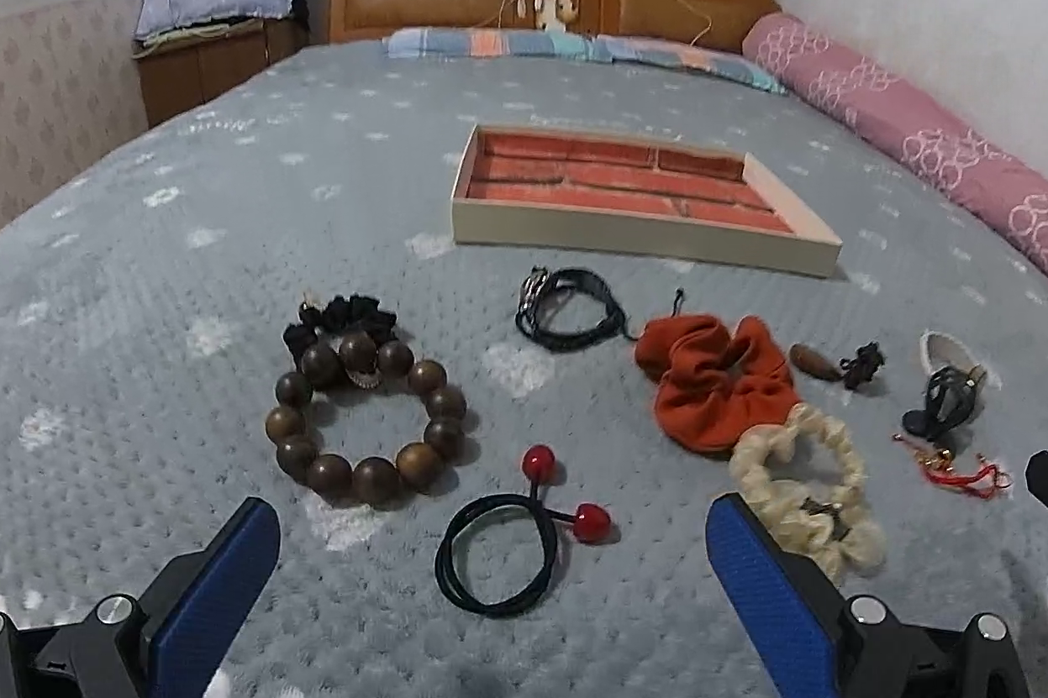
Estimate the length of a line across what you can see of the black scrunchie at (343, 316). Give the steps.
Real size ≈ 6.4 cm
Edge pixels: (283, 337), (394, 313)
Size in the image = √((394 - 283)² + (337 - 313)²) = 114 px
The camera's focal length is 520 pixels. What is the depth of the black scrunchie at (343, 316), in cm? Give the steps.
Depth = focal length · real size / size in the image = 520 · 6.4 / 114 = 29.2 cm
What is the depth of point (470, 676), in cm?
15.1
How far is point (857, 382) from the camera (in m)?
0.271
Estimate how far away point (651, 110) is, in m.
0.862
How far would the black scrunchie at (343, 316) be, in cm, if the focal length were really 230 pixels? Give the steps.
Depth = focal length · real size / size in the image = 230 · 6.4 / 114 = 12.9 cm
